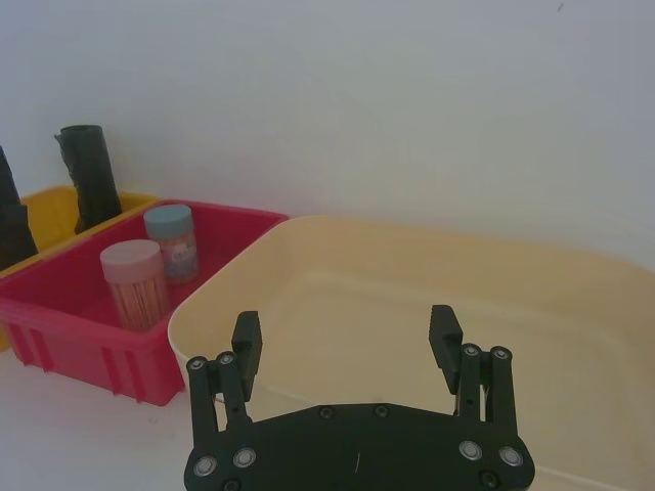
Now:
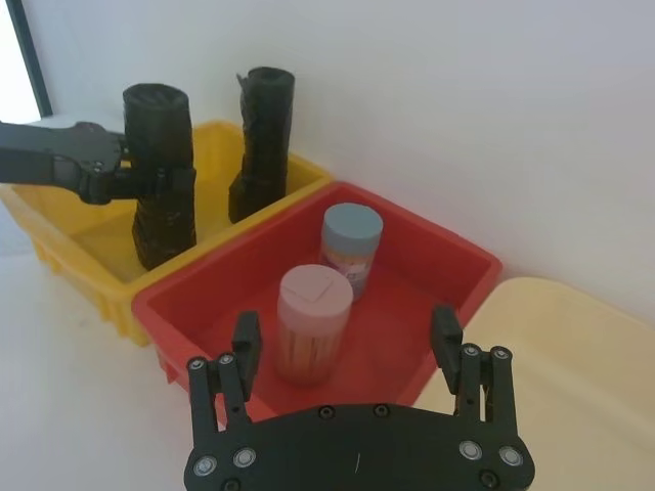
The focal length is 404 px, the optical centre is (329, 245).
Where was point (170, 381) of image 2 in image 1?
[25, 363]
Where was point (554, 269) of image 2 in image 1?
[321, 210]
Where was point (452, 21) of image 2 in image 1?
[196, 65]
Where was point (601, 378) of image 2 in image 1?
[374, 273]
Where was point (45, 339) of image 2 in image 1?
out of view
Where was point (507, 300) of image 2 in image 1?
[291, 236]
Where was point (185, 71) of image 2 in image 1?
[22, 154]
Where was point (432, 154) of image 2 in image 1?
[220, 158]
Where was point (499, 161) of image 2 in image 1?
[259, 146]
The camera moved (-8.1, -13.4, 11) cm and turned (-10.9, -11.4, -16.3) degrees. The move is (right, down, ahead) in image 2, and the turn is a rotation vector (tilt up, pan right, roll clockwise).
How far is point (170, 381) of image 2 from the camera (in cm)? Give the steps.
Match in image 1: (25, 363)
Lens distortion: small
With the camera's turn undone = (25, 363) rotated by (10.9, 11.4, 16.3) degrees = (131, 208)
Parallax in y = 208 - 381 = -173 px
Pixels from centre = 208 - 245 = -37 px
Depth = (focal length * move down - pixels from centre * move ahead) / parallax = (404 * (-13.4) - (-37) * 11) / (-173) = (-5413.6 - (-407)) / (-173) = -5006.6 / (-173) = 28.9 cm
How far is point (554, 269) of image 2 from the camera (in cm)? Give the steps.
Match in image 1: (321, 210)
Lens distortion: small
With the camera's turn undone = (321, 210) rotated by (10.9, 11.4, 16.3) degrees = (425, 141)
Parallax in x = 425 - 554 = -129 px
Pixels from centre = 425 - 329 = 96 px
Depth = (focal length * move right - pixels from centre * move ahead) / parallax = (404 * (-8.1) - 96 * 11) / (-129) = (-3272.4 - 1056) / (-129) = -4328.4 / (-129) = 33.6 cm
